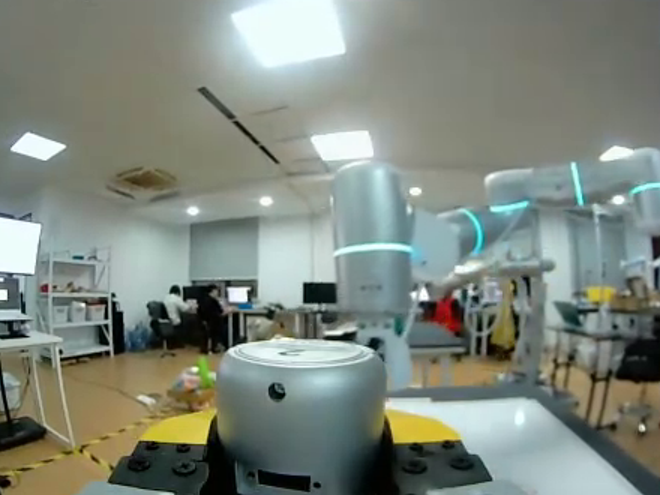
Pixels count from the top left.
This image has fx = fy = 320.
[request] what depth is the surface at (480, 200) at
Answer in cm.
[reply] ~502.4cm
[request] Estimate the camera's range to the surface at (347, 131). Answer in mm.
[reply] ~3135mm
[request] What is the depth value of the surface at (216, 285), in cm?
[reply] ~560.2cm
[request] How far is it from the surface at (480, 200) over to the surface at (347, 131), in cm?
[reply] ~308.3cm
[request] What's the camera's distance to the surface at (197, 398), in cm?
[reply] ~221.8cm
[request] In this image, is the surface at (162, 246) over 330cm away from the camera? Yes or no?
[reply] yes
